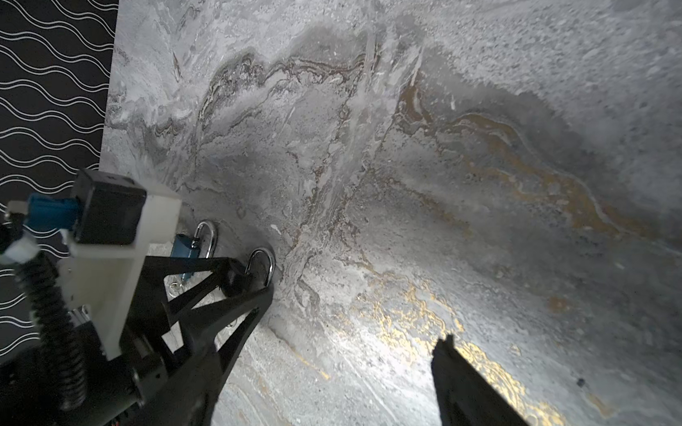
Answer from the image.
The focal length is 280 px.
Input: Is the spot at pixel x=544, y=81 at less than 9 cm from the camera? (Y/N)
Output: N.
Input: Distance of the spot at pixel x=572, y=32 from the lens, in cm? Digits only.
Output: 13.3
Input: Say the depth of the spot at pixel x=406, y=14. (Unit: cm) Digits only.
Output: 17.8
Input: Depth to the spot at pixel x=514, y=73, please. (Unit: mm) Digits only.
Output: 145
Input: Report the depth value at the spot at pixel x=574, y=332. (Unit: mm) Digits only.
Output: 130
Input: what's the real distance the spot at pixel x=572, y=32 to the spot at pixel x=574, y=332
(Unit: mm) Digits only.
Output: 130
